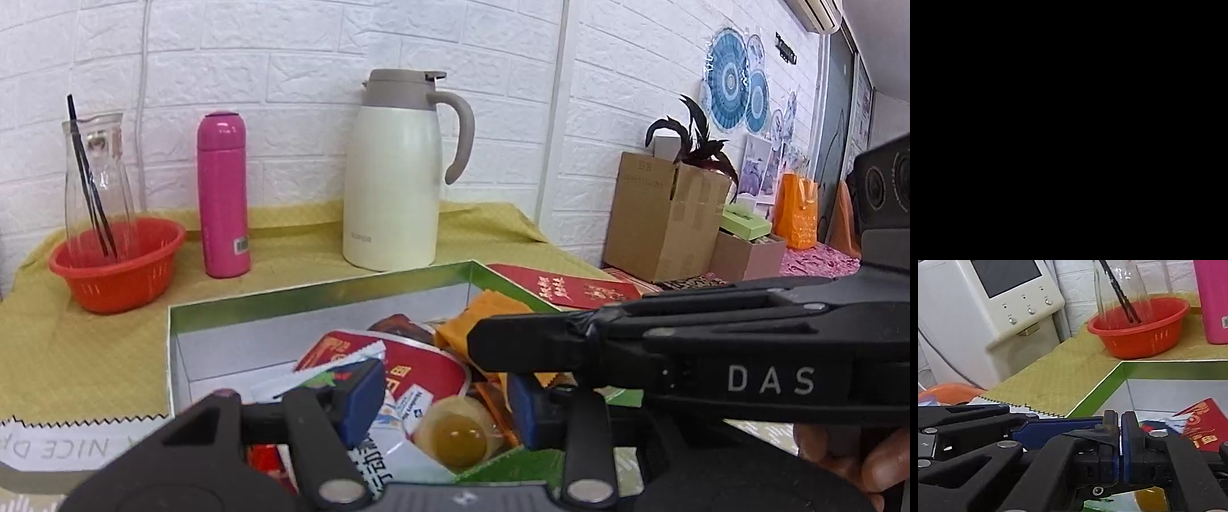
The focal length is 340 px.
- How far away from the viewer does the surface at (1000, 271) sit? Roughly is fine.
- 0.72 m.
- In this picture, how far from the camera is the surface at (1052, 464)? Roughly is fine.
- 0.09 m.
- i need the depth for the surface at (1149, 465)
Roughly is fine.
- 0.10 m.
- Say the depth of the surface at (986, 477). Roughly is fine.
- 0.08 m.
- Determine whether the surface at (1105, 406) or the surface at (960, 377) is closer to the camera.
- The surface at (1105, 406).
- I'd like the distance from the camera to the surface at (1090, 398). Roughly is fine.
- 0.36 m.
- What distance is there between the surface at (1149, 465) and the surface at (1105, 406)? Roughly is fine.
- 0.28 m.
